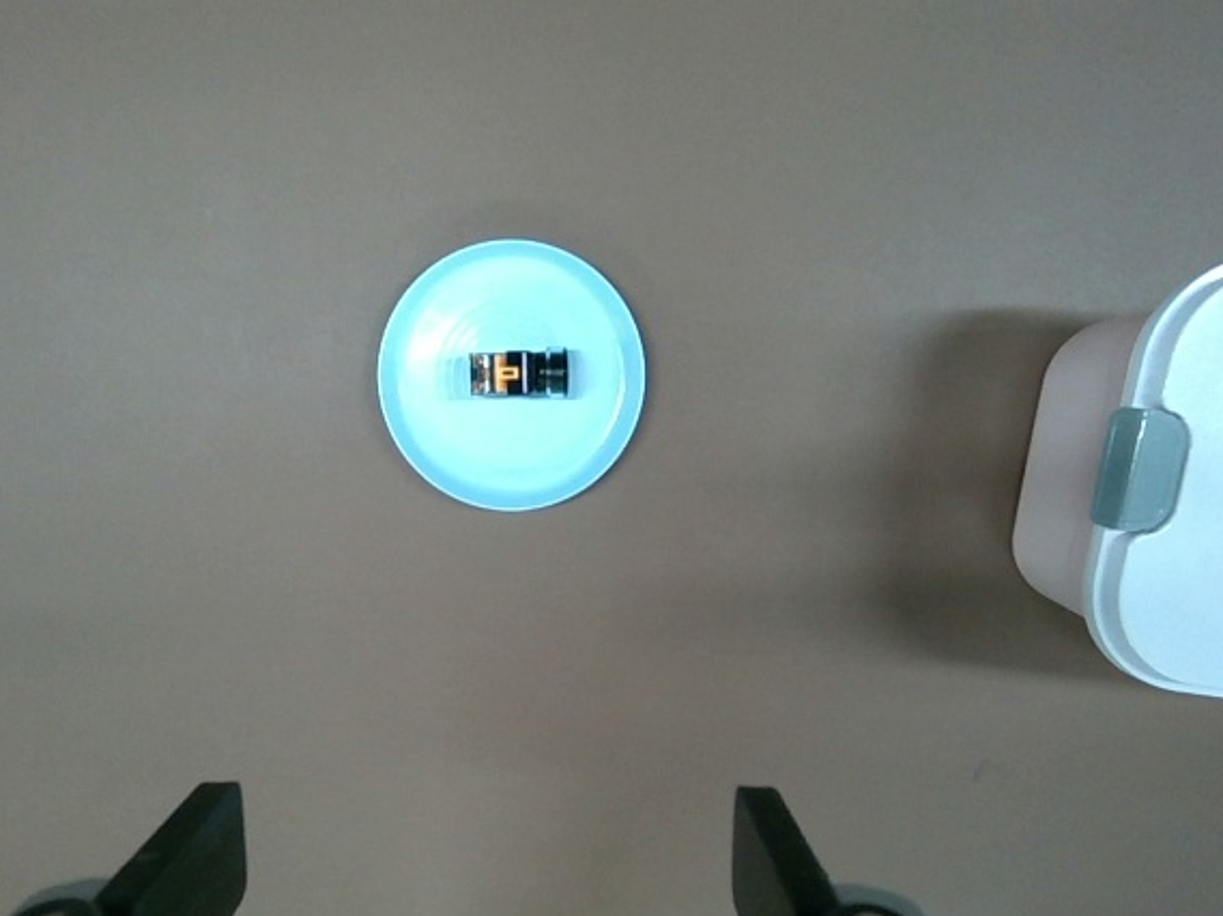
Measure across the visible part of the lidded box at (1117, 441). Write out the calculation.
Physical size ≈ 20.8 cm
Endpoints: (1117, 321), (1117, 665)
Apparent size = 665 - 321 = 344 px
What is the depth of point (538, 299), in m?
0.58
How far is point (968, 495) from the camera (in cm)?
59.8
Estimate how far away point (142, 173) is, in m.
0.58
